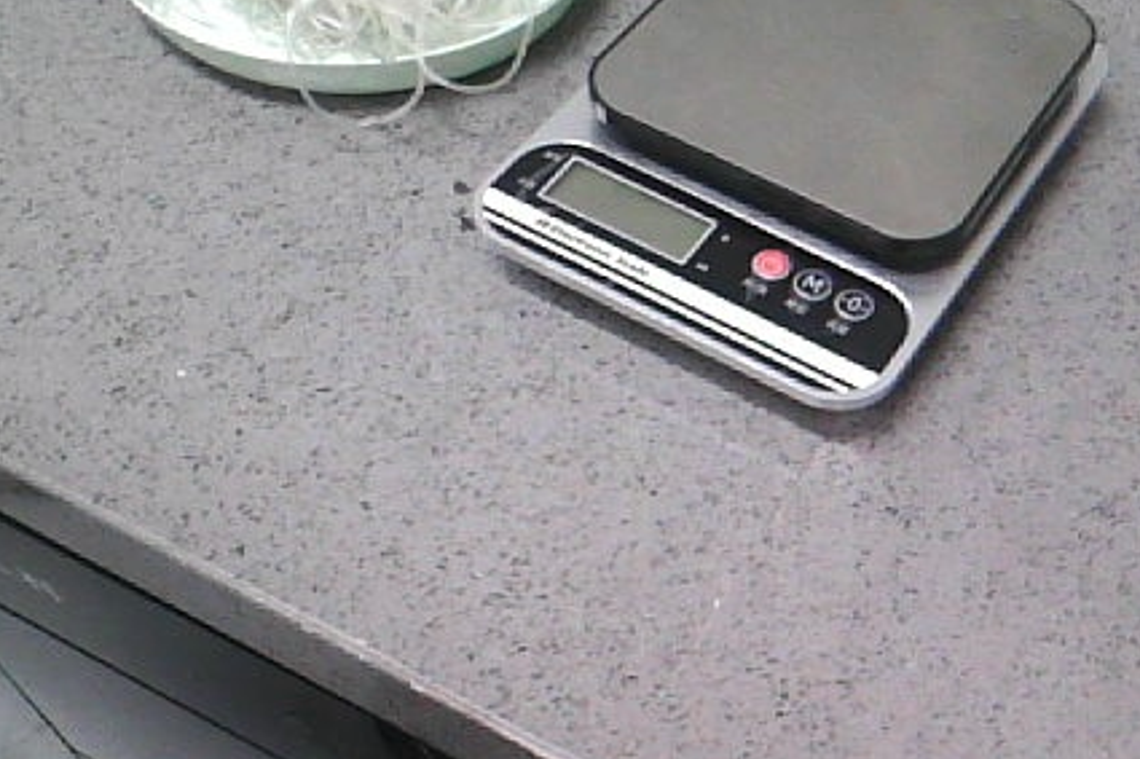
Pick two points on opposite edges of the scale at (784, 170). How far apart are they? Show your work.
Real span ≈ 14.1 cm
Edge pixels: (637, 25), (984, 260)
Apparent span = √((984 − 637)² + (260 − 25)²) = 419 px
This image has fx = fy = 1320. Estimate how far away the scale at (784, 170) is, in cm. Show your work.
Depth = focal length × real span ÷ apparent span = 1320 × 14.1 ÷ 419 = 44.4 cm
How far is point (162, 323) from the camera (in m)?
0.407
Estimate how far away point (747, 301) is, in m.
0.399
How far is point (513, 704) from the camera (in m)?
0.345
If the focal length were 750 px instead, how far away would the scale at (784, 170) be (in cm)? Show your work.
Depth = focal length × real span ÷ apparent span = 750 × 14.1 ÷ 419 = 25.2 cm
